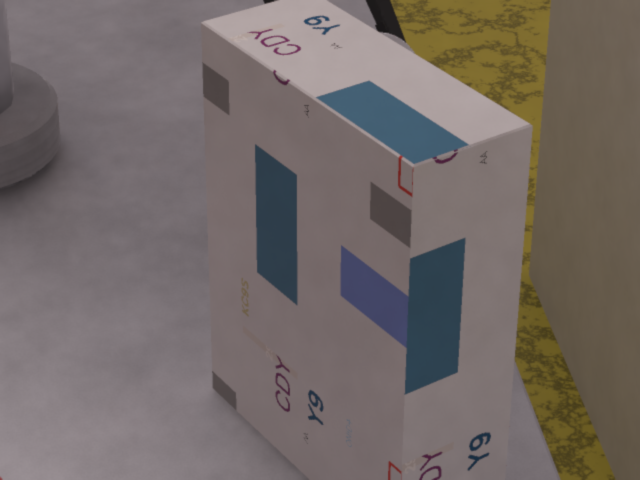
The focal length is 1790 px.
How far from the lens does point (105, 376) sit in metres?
0.913

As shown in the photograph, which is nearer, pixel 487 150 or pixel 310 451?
pixel 487 150

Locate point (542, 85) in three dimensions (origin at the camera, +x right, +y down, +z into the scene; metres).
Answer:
(0.323, -0.224, 2.600)

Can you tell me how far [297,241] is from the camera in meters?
0.783

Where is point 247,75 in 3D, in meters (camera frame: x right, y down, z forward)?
(-0.031, -0.071, 0.775)

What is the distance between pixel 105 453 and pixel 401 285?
212 millimetres

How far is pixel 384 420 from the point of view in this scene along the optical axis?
766 millimetres

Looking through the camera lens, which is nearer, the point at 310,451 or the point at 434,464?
the point at 434,464

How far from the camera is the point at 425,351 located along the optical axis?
0.741 metres

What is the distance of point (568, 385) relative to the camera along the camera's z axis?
198.4 centimetres

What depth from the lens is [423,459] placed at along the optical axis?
2.533 feet

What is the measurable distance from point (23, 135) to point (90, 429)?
250mm

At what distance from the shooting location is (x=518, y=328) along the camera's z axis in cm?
207.7

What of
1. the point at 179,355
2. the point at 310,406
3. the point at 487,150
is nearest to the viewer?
the point at 487,150

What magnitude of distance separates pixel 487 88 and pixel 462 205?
1898mm

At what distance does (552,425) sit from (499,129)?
1248 mm

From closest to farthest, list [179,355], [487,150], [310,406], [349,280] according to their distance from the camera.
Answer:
[487,150], [349,280], [310,406], [179,355]

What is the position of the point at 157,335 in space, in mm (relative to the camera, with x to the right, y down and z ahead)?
(-86, 50, 944)

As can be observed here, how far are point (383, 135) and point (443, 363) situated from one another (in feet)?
0.348

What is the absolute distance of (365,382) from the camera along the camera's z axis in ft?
2.526

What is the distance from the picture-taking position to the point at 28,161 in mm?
1072

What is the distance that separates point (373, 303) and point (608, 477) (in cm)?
116.1

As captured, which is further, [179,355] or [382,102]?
[179,355]
